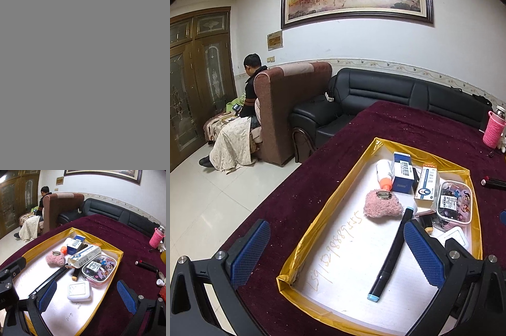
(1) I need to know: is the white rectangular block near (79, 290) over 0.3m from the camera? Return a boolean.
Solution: False
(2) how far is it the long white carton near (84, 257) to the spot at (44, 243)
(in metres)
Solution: Roughly 0.140m.
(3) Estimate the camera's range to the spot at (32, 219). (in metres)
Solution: Roughly 1.294m.
